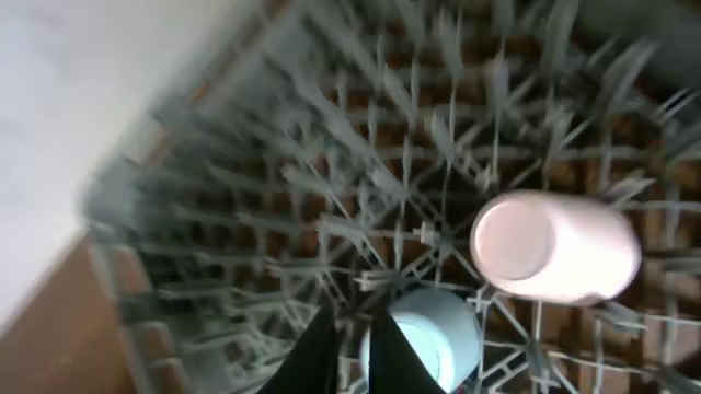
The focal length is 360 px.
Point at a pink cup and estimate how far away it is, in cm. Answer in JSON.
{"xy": [553, 251], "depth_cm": 18.5}
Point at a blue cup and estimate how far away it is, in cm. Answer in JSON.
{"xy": [438, 333], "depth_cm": 20.4}
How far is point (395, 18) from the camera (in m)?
0.346
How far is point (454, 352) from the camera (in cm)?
20.5
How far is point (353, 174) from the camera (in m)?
0.341
